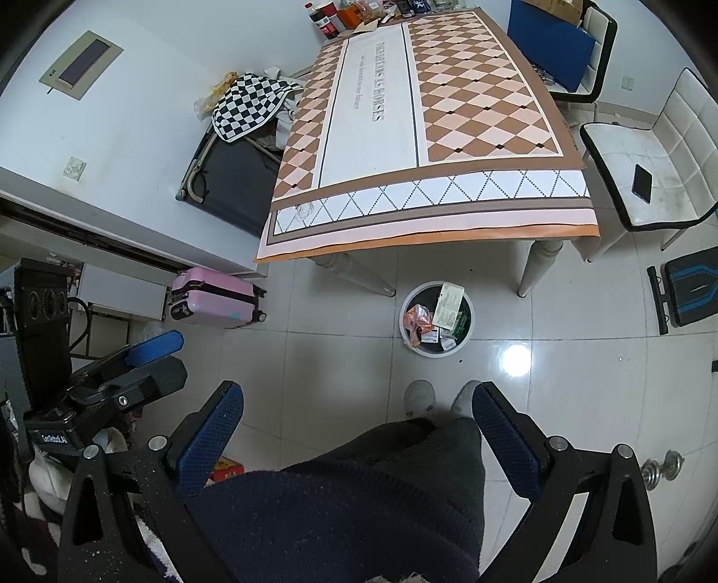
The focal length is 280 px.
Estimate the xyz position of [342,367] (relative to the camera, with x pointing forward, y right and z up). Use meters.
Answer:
(1.279, -0.061, -0.292)

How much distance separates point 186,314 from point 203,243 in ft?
1.188

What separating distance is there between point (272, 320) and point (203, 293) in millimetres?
446

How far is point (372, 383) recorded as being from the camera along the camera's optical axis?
119.9cm

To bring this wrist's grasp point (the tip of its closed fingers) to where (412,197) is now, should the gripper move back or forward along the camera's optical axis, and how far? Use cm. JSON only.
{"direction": "forward", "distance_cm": 35.3}

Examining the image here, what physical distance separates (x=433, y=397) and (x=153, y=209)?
1463 mm

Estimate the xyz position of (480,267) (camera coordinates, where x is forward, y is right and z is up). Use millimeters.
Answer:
(1085, 532, 160)

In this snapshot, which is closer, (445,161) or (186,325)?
(445,161)

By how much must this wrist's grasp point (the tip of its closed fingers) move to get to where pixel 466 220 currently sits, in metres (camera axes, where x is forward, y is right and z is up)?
(0.299, 0.188, 0.180)

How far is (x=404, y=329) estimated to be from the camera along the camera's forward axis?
916 mm

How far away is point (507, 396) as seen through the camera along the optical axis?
0.940 meters

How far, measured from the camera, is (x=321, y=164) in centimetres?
60.5

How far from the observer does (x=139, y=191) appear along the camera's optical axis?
86.4cm

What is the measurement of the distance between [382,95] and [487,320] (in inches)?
35.34

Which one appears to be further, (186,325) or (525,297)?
(186,325)

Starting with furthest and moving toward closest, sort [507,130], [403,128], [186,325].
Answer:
[186,325]
[403,128]
[507,130]

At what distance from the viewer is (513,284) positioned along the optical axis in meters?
1.012

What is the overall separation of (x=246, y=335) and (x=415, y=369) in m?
1.043

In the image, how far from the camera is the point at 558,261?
935 mm

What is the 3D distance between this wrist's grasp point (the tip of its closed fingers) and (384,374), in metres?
1.094

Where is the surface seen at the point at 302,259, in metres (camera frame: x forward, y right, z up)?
(1.514, -0.294, 0.253)

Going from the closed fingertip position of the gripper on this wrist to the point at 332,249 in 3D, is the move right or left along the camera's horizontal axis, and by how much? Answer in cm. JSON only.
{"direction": "left", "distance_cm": 4.7}

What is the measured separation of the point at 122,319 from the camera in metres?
2.512

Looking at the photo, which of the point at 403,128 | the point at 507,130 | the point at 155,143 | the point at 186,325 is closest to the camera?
the point at 507,130

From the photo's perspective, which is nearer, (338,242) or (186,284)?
(338,242)

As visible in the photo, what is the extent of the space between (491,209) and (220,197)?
1.205 m

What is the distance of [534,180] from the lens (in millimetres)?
379
